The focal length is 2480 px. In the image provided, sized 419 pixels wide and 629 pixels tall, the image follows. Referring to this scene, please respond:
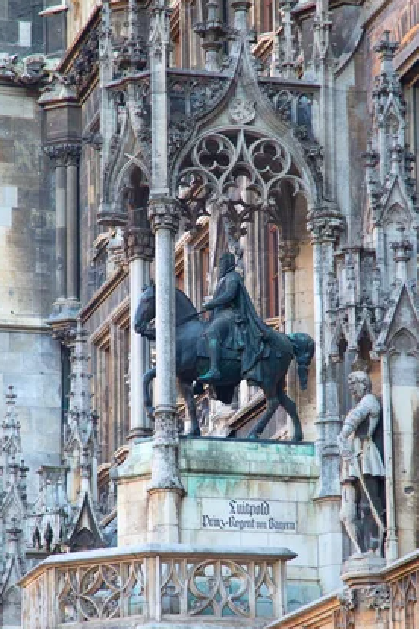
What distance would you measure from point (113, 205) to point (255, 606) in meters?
5.19

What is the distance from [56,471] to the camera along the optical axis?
39.4 m

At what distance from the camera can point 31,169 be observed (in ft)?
157

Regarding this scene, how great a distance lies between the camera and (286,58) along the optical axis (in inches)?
1164

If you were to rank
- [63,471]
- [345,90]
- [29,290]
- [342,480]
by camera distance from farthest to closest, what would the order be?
[29,290], [63,471], [345,90], [342,480]

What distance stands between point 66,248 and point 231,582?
2142 centimetres

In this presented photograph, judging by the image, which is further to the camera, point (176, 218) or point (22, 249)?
point (22, 249)

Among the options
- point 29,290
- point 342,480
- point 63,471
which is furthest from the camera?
point 29,290

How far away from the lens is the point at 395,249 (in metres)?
25.1

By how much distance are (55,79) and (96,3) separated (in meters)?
2.77

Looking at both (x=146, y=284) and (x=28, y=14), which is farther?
(x=28, y=14)

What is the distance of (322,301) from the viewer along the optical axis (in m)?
27.5

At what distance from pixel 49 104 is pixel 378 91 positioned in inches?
873

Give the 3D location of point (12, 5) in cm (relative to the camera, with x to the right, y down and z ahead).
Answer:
(-382, -601, 4840)

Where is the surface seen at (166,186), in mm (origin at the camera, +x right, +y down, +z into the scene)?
(-479, -1420, 27505)

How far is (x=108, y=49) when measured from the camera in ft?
95.8

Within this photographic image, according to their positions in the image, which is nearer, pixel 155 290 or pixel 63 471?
pixel 155 290

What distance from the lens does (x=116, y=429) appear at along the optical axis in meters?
41.2

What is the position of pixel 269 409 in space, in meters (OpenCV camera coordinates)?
(0.67, 1.05, 27.54)

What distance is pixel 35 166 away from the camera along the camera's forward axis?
47.8 m

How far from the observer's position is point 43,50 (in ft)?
159

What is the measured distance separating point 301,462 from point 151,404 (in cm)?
223

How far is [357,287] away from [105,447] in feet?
54.0
